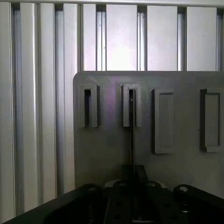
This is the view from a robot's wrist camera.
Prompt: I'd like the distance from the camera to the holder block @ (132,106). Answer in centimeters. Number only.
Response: 15.3

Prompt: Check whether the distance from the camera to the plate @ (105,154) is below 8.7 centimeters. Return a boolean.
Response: False

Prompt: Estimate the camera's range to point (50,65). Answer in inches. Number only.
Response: 6.9

